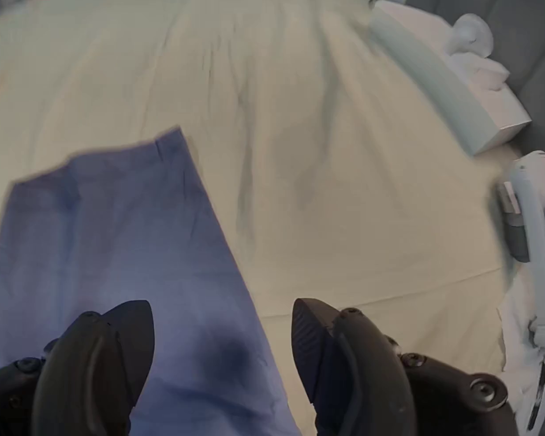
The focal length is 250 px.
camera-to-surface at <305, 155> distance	20.3cm
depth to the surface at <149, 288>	14.0cm
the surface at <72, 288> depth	12.5cm
